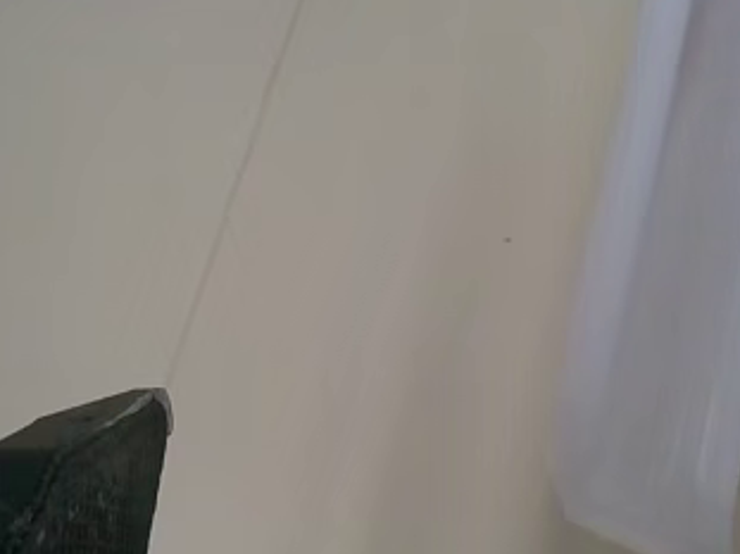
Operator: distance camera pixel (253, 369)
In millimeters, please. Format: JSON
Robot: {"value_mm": 295}
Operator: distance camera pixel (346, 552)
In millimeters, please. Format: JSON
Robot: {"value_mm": 258}
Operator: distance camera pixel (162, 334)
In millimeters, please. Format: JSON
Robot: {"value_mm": 318}
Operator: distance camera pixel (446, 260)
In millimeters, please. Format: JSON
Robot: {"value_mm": 277}
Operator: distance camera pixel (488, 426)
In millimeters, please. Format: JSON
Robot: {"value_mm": 252}
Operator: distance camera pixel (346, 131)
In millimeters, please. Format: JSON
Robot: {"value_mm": 314}
